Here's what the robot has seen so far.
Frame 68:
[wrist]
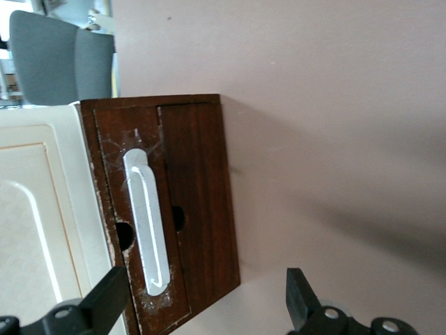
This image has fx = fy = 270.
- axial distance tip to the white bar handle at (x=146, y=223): 18.6 cm
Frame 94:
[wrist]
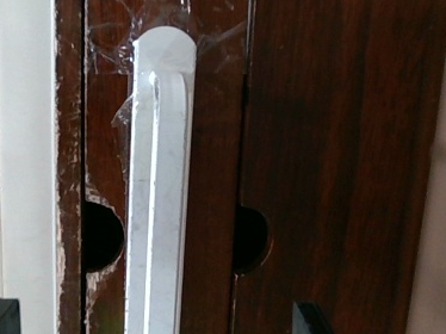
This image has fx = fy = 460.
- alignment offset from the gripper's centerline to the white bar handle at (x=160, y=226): right by 0.0 cm, up by 0.4 cm
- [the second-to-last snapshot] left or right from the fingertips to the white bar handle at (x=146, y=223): left
